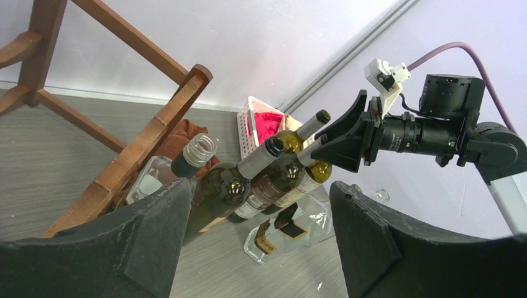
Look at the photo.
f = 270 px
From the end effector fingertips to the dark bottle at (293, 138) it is 16 inches.
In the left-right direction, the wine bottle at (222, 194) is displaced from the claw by 2 inches to the left.
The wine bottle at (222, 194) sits 15 inches from the camera.
